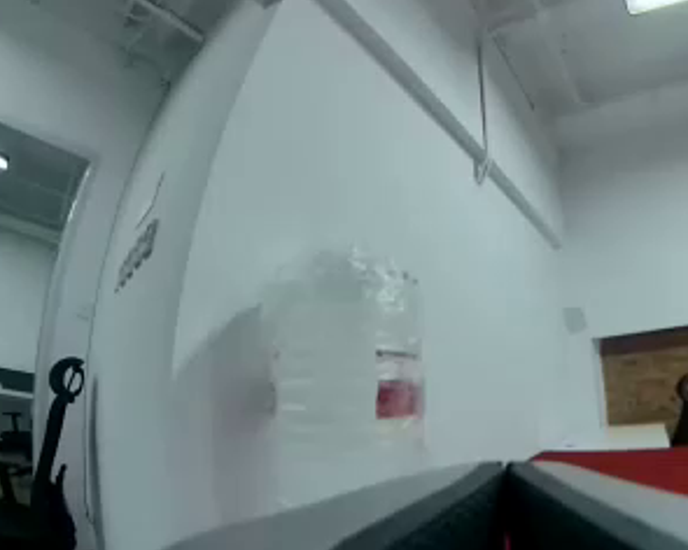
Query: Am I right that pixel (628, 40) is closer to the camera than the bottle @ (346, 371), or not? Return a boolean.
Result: false
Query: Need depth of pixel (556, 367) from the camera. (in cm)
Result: ~163.7 cm
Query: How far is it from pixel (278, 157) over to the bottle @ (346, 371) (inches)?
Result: ~19.5 in
